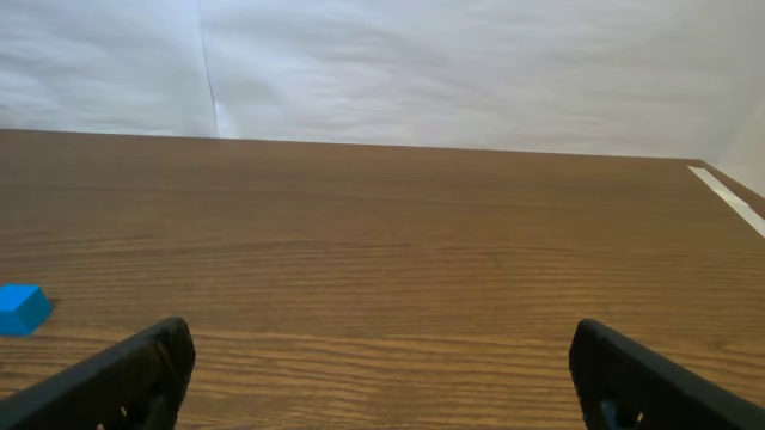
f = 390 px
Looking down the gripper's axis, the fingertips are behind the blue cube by 14.6 cm.
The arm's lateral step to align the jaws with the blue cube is 26.7 cm left.
